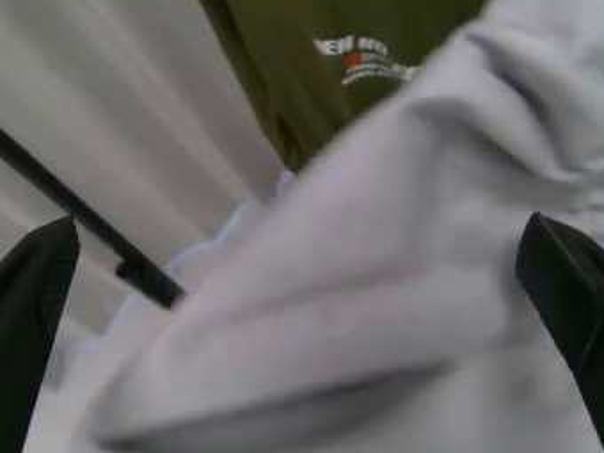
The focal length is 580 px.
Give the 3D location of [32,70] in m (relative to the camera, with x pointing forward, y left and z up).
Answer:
(1.082, 0.522, 0.304)

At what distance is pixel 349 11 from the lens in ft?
1.982

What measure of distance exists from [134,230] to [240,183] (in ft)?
1.007

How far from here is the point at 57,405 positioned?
1515 millimetres

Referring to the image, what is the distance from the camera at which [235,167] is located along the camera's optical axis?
1.450m

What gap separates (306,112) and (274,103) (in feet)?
0.149

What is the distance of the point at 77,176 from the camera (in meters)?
1.296

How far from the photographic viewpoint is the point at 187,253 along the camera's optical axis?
1641 millimetres

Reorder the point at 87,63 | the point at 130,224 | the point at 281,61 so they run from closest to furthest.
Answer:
the point at 281,61
the point at 87,63
the point at 130,224

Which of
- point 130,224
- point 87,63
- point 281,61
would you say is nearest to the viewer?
point 281,61

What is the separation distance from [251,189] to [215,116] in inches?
10.11

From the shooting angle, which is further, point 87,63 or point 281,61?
point 87,63

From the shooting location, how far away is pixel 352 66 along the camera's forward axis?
667 mm

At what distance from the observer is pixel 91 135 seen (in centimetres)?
125.0

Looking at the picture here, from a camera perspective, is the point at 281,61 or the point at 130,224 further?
the point at 130,224

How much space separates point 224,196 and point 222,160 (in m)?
0.159

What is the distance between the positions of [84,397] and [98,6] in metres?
0.989

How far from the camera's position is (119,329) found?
159.2 cm

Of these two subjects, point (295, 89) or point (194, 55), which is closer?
point (295, 89)

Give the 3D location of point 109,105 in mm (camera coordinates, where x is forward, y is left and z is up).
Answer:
(1219, 417, 261)

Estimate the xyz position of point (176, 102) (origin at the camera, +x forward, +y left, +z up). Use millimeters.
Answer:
(1265, 278, 275)

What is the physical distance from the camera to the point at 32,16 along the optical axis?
1.019 metres

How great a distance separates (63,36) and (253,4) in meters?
0.590
